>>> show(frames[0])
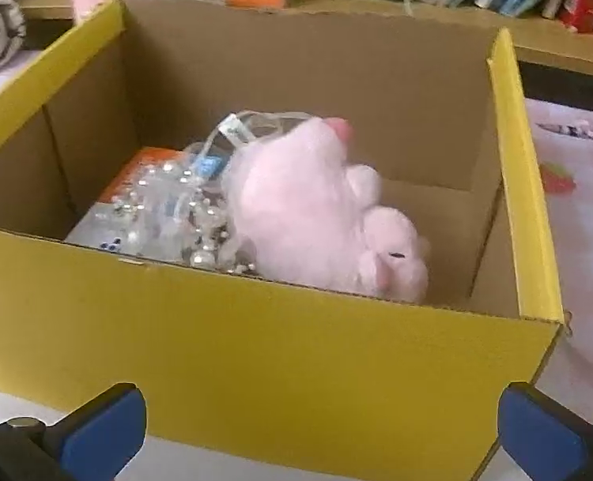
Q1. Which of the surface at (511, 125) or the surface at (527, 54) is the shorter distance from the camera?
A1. the surface at (511, 125)

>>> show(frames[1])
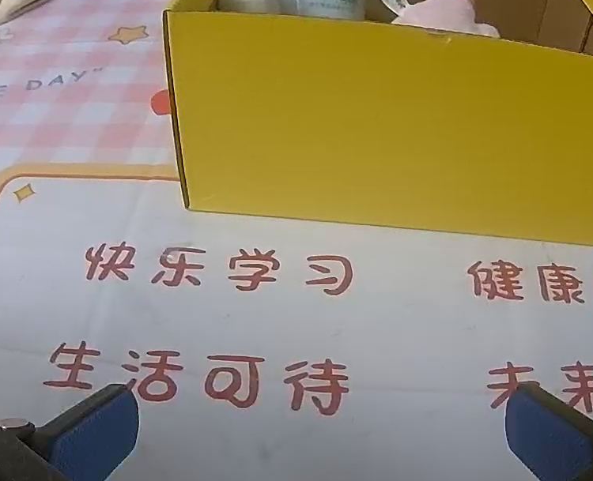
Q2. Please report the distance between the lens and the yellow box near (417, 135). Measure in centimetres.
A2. 27 cm

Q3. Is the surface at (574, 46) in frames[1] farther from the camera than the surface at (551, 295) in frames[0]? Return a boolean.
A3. true

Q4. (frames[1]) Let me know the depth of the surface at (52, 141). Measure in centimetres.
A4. 37 cm

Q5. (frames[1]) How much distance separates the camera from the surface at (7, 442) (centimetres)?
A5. 8 cm

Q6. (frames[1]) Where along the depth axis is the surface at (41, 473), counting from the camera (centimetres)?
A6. 7 cm

